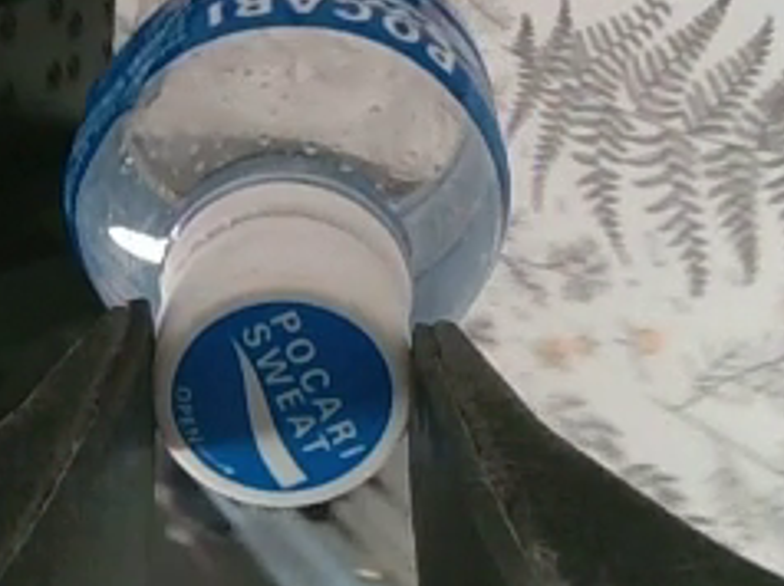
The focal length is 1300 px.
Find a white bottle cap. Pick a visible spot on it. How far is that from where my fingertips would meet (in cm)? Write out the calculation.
Where the fingertips would meet: pixel (287, 336), depth ~ 14.9 cm
White bottle cap: pixel (284, 314), depth ~ 13.5 cm
Forward = object depth - fingertip depth = 13.5 - 14.9 = -1.4 cm
Right of the fingertips ~ 0.0 cm
Down from the fingertips ~ -0.4 cm
Total distance = sqrt(forward**2 + right**2 + down**2) = sqrt((-1.4)**2 + 0.0**2 + (-0.4)**2) = 1.5 cm
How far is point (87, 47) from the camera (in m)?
0.276
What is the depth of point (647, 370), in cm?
43.7
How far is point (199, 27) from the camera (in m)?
0.175
